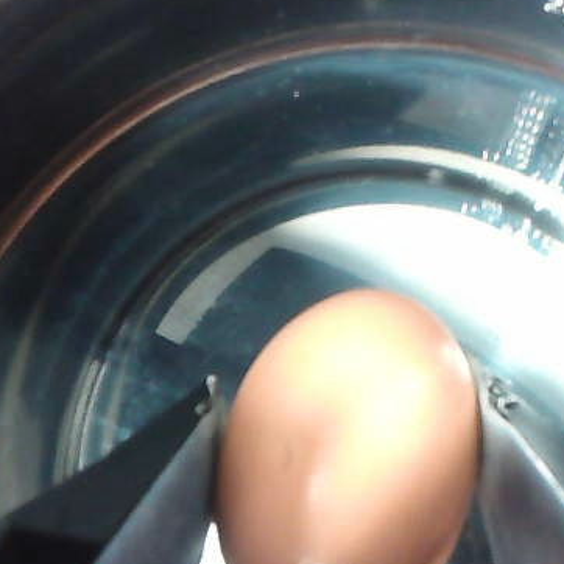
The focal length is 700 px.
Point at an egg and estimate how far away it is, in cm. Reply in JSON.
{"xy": [351, 449], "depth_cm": 9.8}
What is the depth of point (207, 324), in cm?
16.7
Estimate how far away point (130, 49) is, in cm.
12.4
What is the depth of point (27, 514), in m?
0.083
